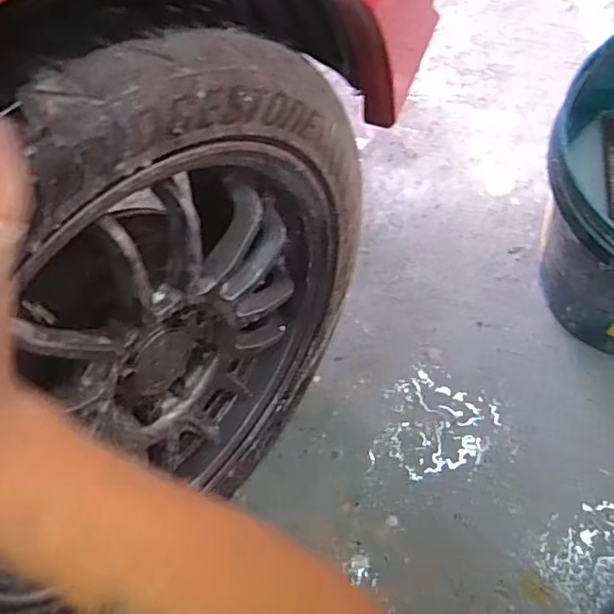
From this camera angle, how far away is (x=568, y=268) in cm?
66.1

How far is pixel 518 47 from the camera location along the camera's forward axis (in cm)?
99.0

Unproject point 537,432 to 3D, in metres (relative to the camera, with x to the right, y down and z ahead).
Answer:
(0.312, 0.169, 0.754)

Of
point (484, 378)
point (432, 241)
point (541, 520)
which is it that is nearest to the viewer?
point (541, 520)

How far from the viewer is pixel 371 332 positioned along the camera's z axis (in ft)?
2.774

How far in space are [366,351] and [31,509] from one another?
23.45 inches

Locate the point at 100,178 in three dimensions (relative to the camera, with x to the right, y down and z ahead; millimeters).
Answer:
(-117, -75, 375)

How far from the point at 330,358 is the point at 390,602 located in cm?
32.7

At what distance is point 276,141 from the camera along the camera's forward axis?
0.497 metres

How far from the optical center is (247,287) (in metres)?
0.589

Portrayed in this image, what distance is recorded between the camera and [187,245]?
49.1 centimetres

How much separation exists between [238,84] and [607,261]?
1.183 feet

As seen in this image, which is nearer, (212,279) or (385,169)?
(212,279)

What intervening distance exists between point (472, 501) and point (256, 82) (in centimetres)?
56.8

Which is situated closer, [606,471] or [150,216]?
[150,216]

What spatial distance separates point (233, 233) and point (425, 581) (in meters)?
0.493

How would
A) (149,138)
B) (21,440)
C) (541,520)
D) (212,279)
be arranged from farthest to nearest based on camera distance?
(541,520) → (212,279) → (149,138) → (21,440)

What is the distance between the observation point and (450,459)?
29.81 inches

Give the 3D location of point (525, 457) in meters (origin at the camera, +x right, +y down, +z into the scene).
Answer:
(0.292, 0.201, 0.744)

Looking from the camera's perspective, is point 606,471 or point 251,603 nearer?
point 251,603

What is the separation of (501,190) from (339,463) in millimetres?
478

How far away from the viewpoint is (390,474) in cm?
77.7

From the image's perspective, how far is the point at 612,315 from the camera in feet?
2.064
